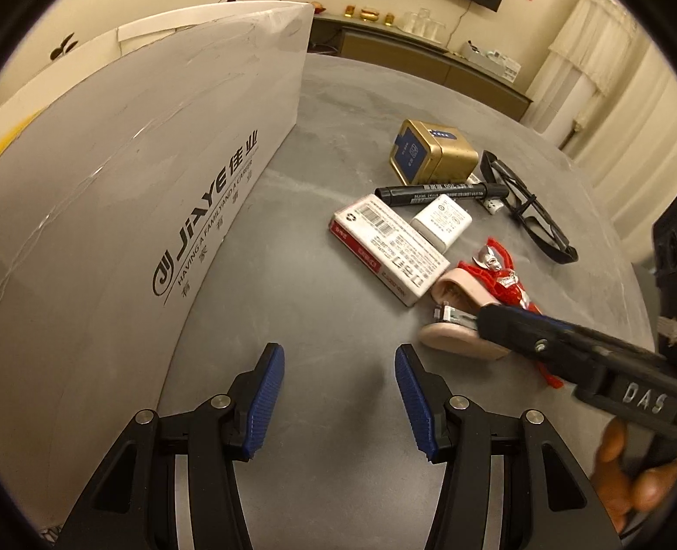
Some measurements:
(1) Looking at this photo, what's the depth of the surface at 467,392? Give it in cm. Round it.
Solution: 14
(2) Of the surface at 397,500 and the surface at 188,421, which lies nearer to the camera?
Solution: surface at 188,421
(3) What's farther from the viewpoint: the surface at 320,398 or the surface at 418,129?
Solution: surface at 418,129
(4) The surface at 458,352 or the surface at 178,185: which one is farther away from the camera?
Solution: surface at 458,352
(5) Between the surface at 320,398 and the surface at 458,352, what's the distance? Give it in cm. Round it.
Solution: 8
